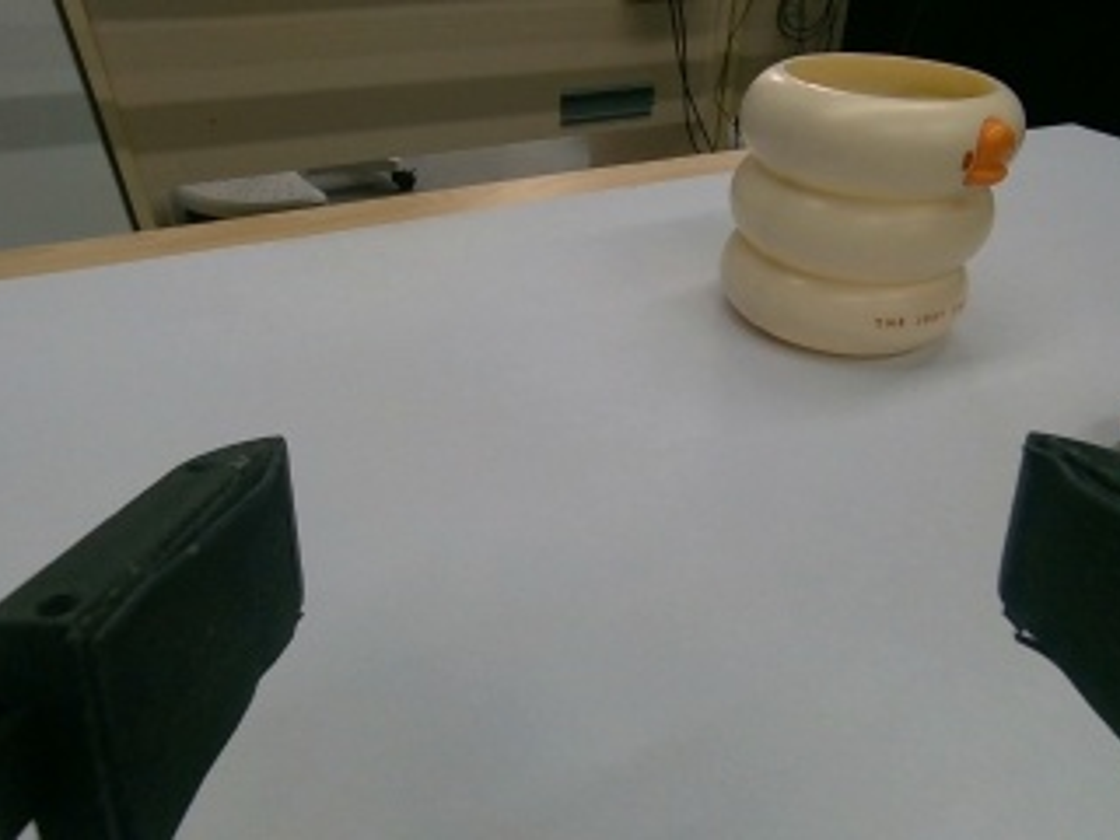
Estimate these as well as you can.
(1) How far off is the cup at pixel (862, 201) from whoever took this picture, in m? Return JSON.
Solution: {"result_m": 0.273}
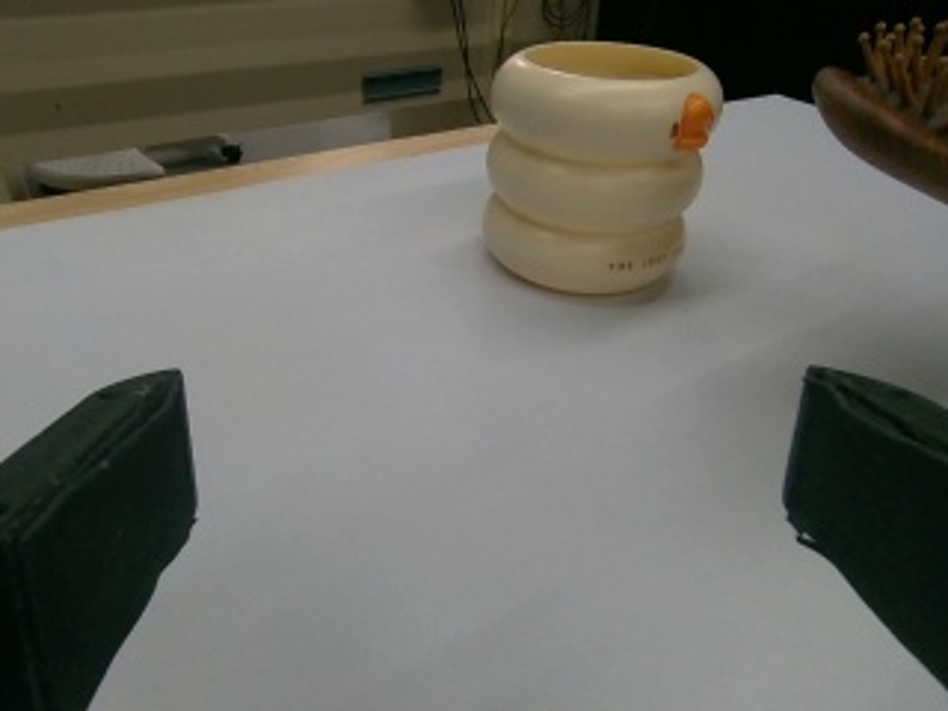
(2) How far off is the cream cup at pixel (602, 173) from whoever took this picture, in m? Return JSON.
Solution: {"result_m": 0.276}
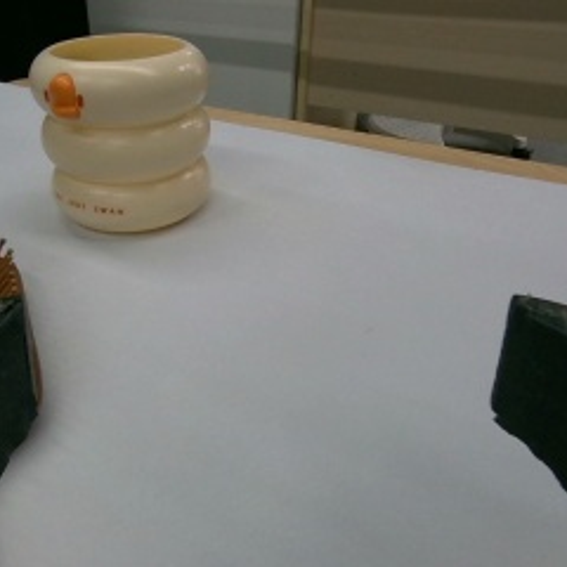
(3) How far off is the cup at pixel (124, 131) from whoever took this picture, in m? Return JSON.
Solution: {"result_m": 0.278}
